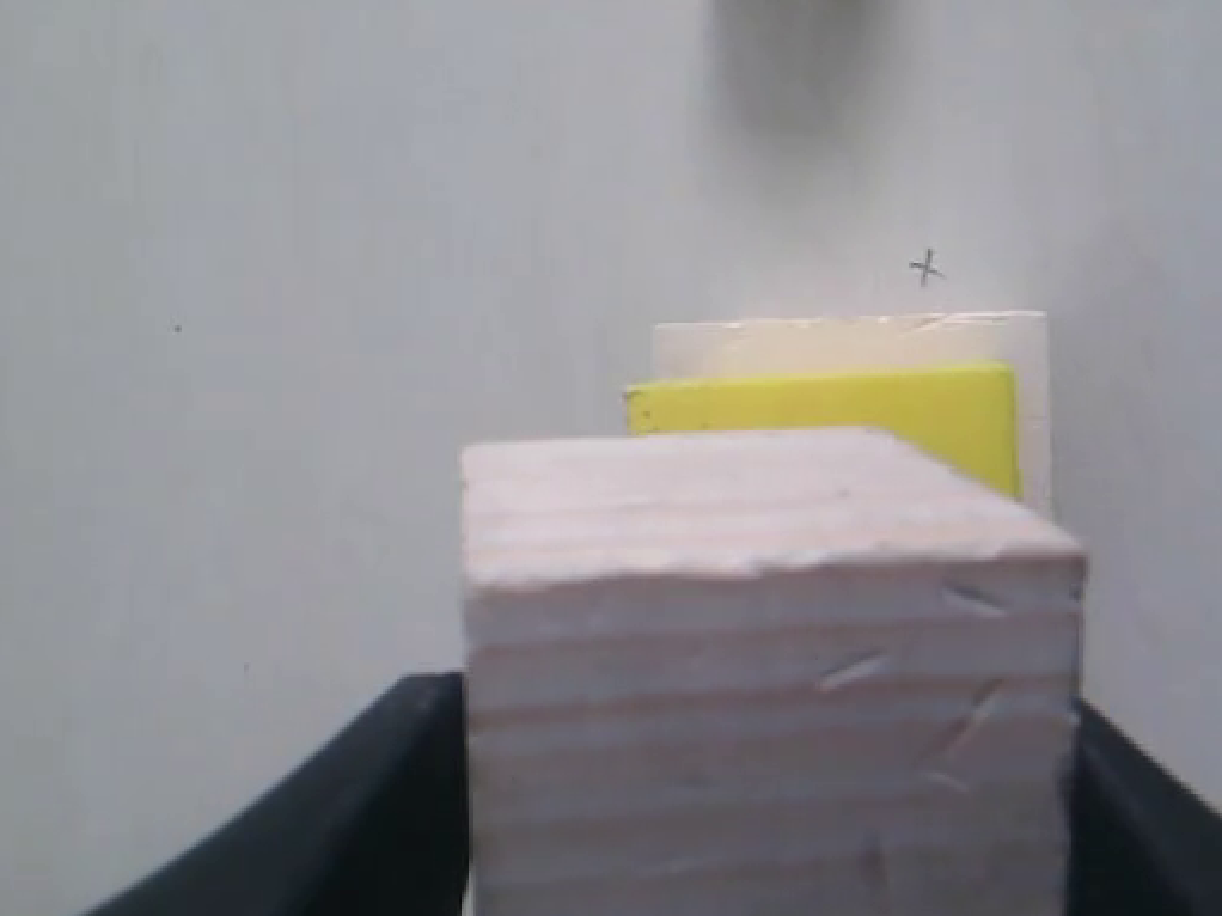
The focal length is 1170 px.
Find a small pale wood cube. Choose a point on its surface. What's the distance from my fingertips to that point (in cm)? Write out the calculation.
Where the fingertips would meet: at (753, 767), depth ≈ 12.0 cm
Small pale wood cube: at (776, 656), depth ≈ 9.1 cm
Ahead = object depth - fingertip depth = 9.1 - 12.0 = -2.9 cm
Right of the fingertips ≈ 0.1 cm
Down from the fingertips ≈ -1.6 cm
Distance = √(ahead² + right² + down²) = √((-2.9)² + 0.1² + (-1.6)²) = 3.3 cm
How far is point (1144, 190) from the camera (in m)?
0.298
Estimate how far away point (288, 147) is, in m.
0.343
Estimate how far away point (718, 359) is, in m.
0.239
